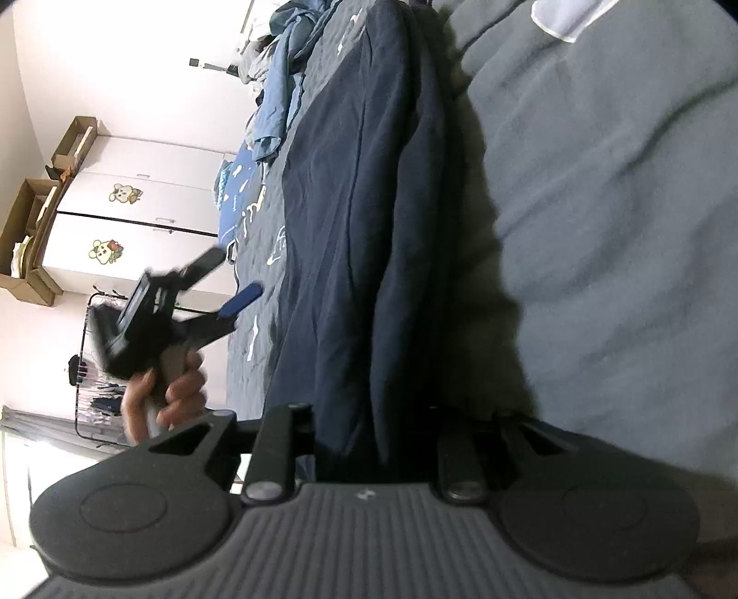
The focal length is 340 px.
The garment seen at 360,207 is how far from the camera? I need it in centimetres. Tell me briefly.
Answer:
The garment seen at 360,207 has a depth from the camera of 12 cm.
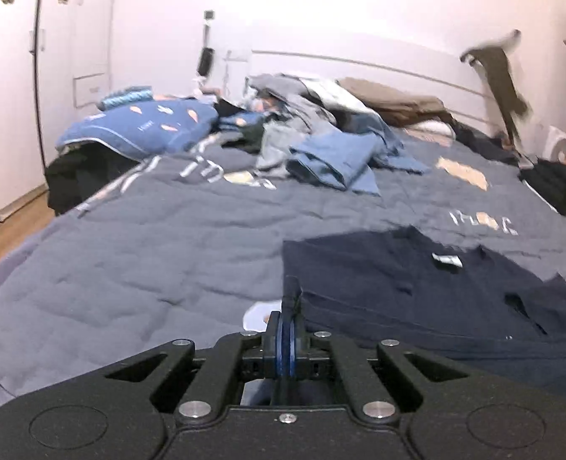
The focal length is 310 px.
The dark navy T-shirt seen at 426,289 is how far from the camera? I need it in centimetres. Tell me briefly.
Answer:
The dark navy T-shirt seen at 426,289 has a depth from the camera of 37 cm.
